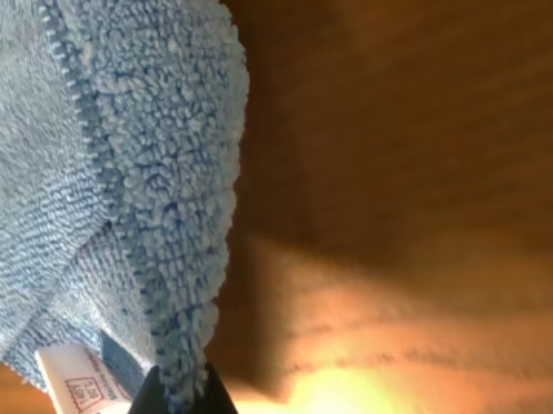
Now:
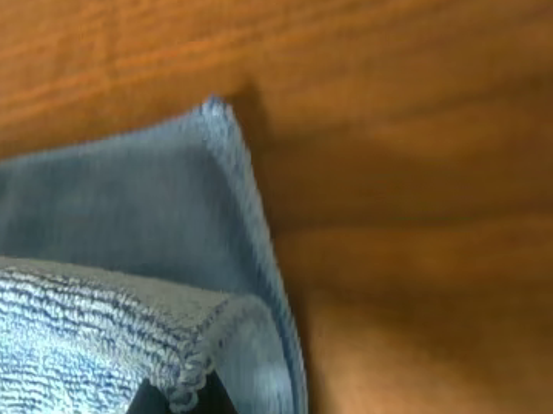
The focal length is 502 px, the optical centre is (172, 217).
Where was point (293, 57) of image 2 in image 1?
out of view
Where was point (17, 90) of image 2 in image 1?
out of view
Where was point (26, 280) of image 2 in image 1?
out of view
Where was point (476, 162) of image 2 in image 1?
out of view
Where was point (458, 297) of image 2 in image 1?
out of view
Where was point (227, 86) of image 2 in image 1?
out of view
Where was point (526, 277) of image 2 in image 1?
out of view
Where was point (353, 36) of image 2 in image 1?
out of view
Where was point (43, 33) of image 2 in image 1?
out of view
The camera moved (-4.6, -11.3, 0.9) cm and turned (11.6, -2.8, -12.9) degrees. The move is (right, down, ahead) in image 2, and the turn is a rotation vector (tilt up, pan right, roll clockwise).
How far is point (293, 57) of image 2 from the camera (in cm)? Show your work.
Same point in image 1: out of view, so can't triangulate
Depth ≈ 14.8 cm
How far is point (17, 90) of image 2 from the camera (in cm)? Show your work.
Same point in image 1: out of view, so can't triangulate
Depth ≈ 19.5 cm
